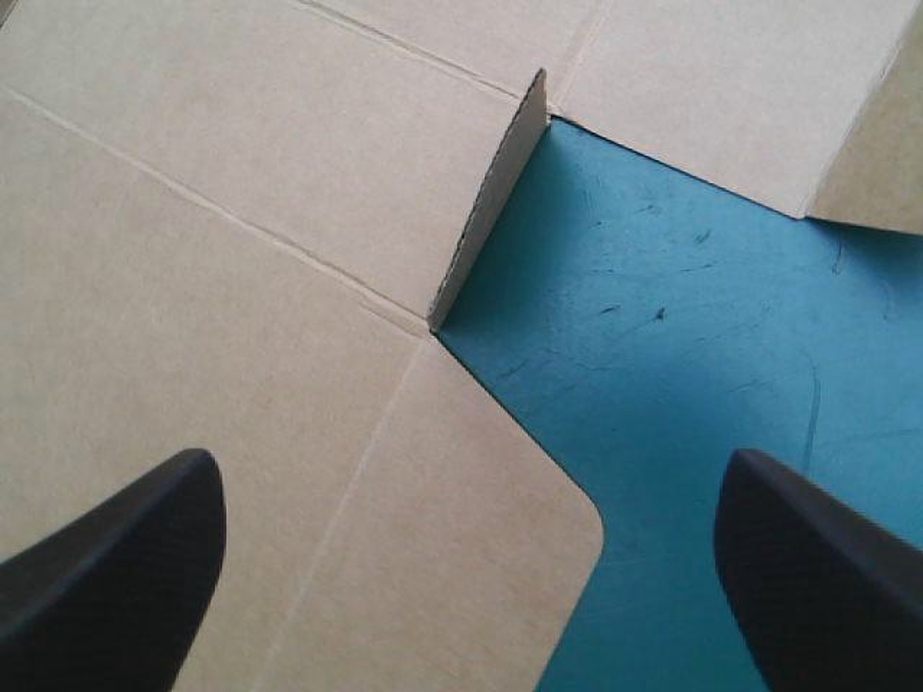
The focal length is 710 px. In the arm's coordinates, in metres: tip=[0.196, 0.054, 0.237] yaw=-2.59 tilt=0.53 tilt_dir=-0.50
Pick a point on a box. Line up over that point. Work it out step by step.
Box: pixel (217, 216)
Spot straight below the gripper: (575, 434)
Gap right in the image ≈ -0.160 m
Gap up in the image ≈ 0.091 m
Image right, in the arm's axes = (cos(yaw), sin(yaw)) = (cos(-2.59), sin(-2.59)) = (-0.852, -0.524)
Image up, in the arm's axes = (-sin(yaw), cos(yaw)) = (0.524, -0.852)
Move = gap right · image right + gap up · image up = -0.160 · (-0.852, -0.524) + 0.091 · (0.524, -0.852) = (0.184, 0.006) m
Goal = tip + move = (0.196, 0.054) + (0.184, 0.006) = (0.380, 0.060) m
Distance to move = √(0.184² + 0.006²) = 0.184 m
Lined up before the move (within 0.02 m)? 0.184 ≥ 0.02, so no
